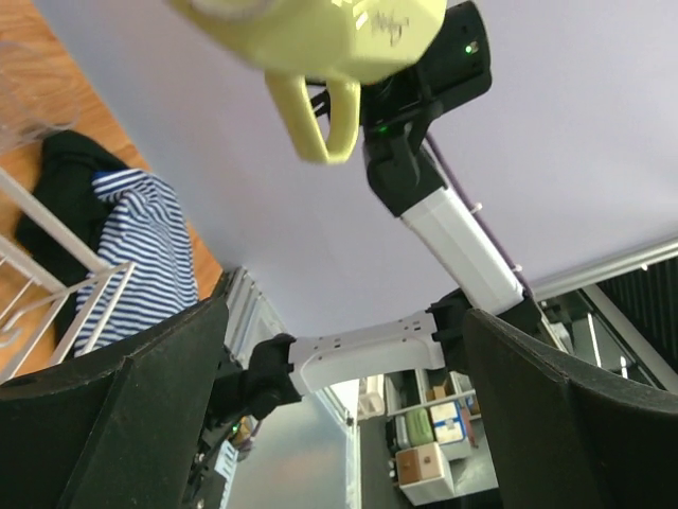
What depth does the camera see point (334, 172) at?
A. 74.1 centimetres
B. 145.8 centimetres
A
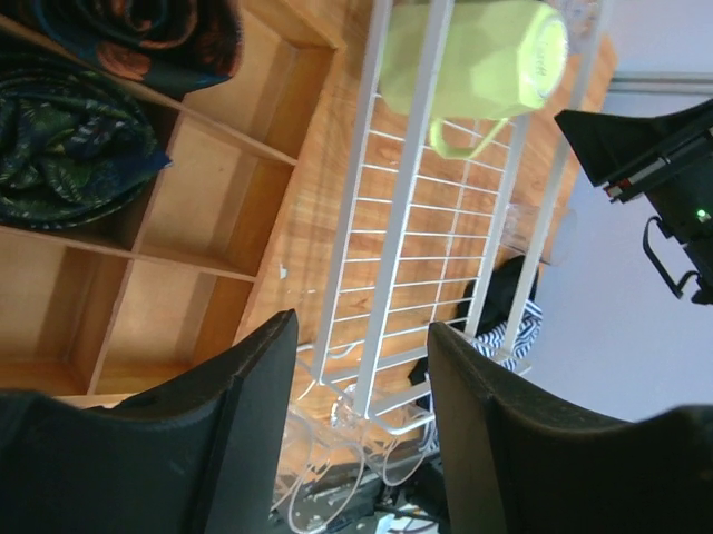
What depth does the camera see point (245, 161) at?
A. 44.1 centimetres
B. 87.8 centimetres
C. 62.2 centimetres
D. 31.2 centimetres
D
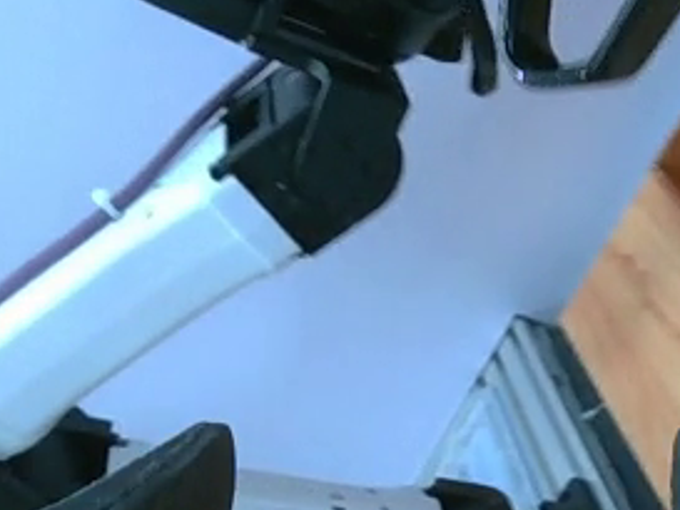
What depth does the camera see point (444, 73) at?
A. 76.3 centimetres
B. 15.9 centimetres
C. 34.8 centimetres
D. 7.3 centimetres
A
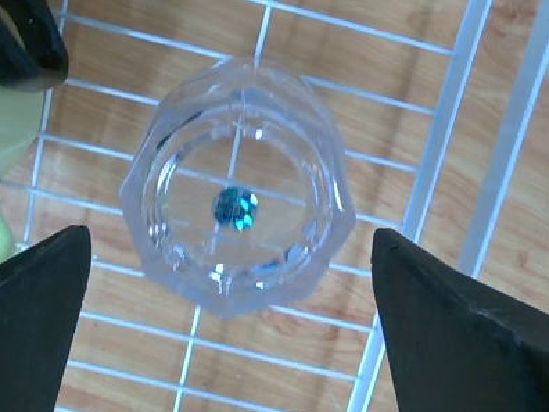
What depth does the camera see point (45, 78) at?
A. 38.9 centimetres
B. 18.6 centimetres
B
